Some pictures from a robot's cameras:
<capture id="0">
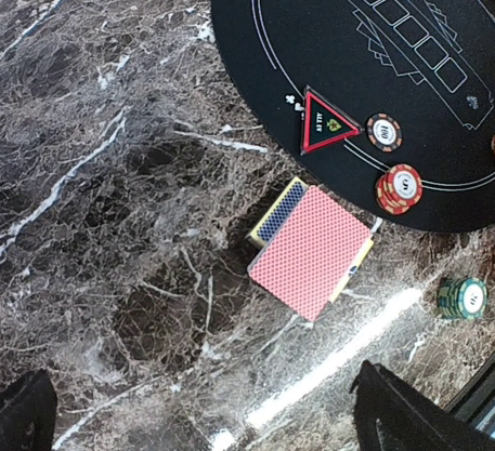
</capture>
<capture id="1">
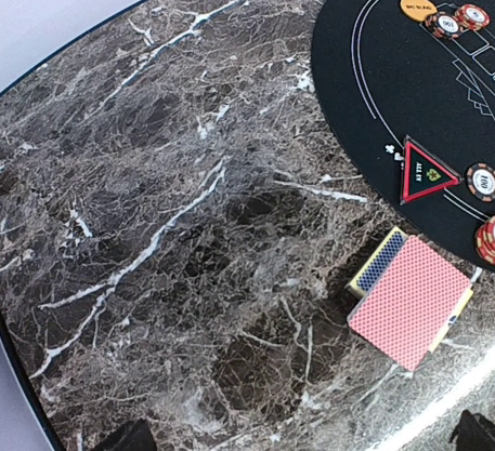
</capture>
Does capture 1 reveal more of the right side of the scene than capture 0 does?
No.

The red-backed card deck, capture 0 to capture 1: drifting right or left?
Right.

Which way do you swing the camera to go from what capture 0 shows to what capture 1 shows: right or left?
Left.

